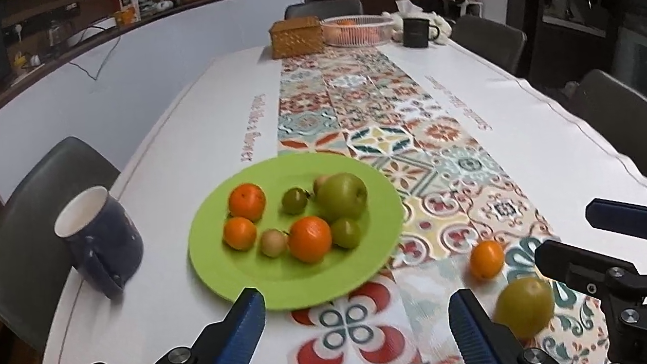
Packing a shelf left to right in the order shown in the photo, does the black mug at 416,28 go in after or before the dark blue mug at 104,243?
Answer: After.
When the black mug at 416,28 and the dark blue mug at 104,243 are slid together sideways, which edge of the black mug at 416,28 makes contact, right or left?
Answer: Left.
